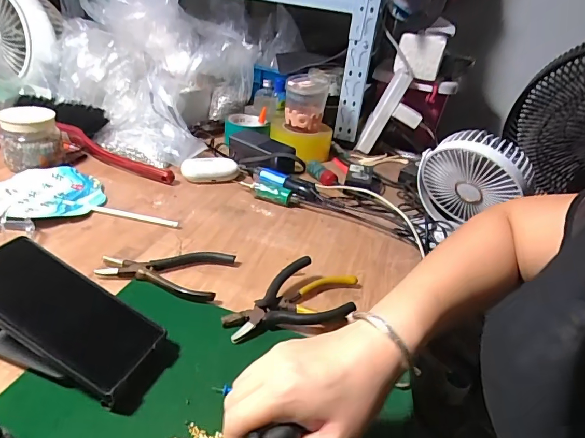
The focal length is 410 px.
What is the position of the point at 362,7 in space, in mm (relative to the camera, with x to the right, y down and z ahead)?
(132, -401, 773)

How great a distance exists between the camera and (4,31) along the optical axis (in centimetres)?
85.2

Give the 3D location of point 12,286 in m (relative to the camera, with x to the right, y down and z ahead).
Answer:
(-0.227, 0.055, 0.334)

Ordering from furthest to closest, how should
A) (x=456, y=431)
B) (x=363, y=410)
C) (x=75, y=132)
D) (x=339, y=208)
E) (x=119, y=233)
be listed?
(x=75, y=132) > (x=339, y=208) > (x=119, y=233) > (x=456, y=431) > (x=363, y=410)

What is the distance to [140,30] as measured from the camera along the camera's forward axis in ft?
2.81

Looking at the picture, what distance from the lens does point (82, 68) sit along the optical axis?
2.510 feet

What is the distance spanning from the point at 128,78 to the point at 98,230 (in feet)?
1.16

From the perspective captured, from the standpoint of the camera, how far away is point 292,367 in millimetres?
237

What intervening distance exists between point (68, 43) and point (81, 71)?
0.07m

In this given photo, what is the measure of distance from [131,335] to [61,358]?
0.173 feet

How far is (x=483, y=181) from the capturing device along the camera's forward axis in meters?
0.54

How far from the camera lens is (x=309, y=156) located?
33.13 inches

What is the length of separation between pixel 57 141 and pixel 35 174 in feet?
0.23

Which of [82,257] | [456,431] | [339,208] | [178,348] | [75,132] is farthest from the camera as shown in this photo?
[75,132]

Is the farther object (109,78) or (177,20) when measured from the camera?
(177,20)

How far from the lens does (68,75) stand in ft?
2.58

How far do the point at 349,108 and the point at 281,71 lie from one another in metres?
0.18

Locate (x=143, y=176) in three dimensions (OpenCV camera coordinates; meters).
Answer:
(-0.240, -0.069, 0.665)

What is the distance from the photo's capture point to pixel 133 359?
337 mm

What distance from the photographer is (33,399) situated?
0.32m

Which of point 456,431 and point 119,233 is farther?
point 119,233

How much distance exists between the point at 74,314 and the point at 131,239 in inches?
7.15

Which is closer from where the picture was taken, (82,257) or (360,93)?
(82,257)
